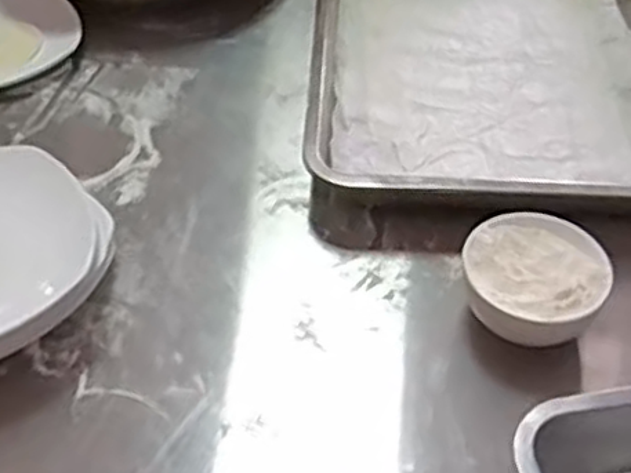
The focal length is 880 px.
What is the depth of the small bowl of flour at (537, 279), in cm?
59.5
